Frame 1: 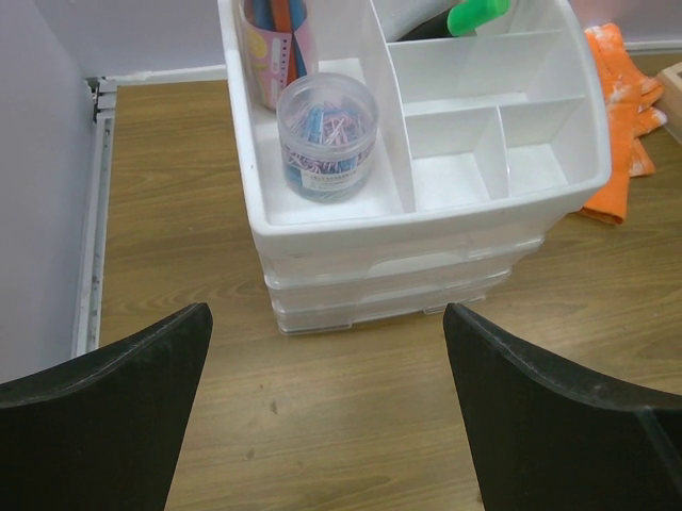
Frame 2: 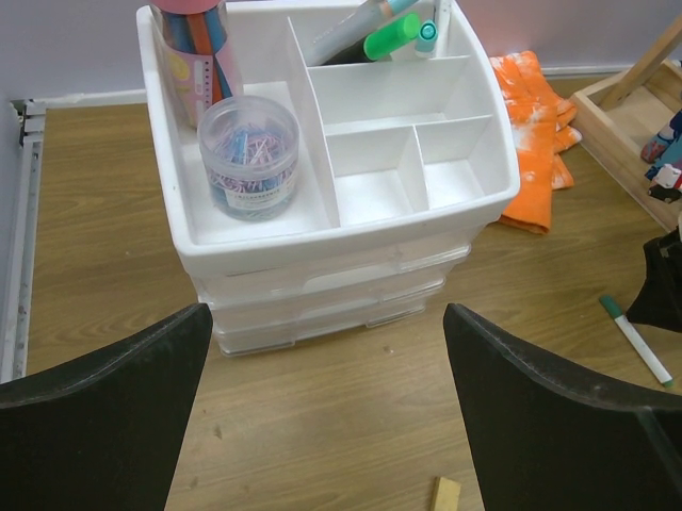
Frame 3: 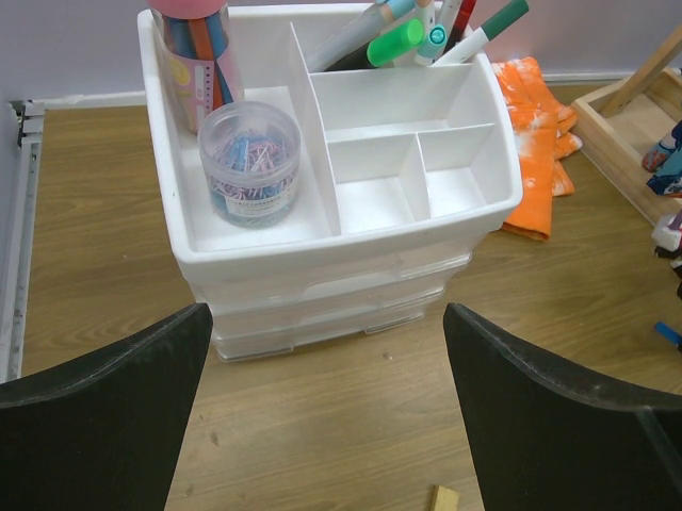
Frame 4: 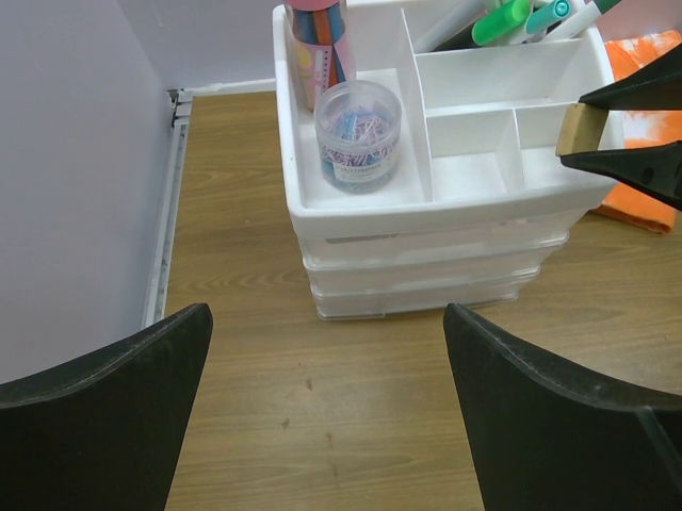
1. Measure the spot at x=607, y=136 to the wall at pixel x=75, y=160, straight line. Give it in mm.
485
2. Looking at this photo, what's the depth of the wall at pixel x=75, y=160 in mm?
430
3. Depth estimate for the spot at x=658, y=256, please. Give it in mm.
504
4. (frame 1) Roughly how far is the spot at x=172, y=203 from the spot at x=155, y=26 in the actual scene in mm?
243
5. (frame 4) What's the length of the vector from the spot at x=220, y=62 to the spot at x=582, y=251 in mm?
580
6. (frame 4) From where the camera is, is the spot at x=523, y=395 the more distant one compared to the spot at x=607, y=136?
No
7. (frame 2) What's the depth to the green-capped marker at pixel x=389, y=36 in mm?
270
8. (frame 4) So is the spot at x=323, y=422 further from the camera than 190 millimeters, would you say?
Yes
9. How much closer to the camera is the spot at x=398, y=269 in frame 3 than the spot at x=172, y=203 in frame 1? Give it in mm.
156
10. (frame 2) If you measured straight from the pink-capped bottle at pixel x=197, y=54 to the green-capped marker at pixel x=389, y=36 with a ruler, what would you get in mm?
121
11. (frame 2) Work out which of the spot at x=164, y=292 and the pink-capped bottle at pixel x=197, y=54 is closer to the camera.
pink-capped bottle at pixel x=197, y=54
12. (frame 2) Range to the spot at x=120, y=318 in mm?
438
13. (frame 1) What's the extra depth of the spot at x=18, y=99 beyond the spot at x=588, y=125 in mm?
160
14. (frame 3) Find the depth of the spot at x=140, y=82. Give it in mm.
578
